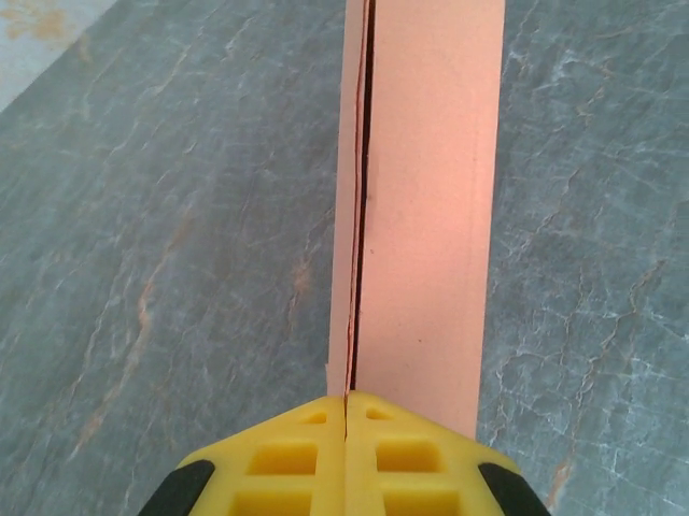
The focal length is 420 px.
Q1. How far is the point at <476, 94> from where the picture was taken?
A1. ~11.9 centimeters

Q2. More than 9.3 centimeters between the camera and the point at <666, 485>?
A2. Yep

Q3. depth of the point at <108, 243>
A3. ~31.1 centimeters

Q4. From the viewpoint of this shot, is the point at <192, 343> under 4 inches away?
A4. Nope

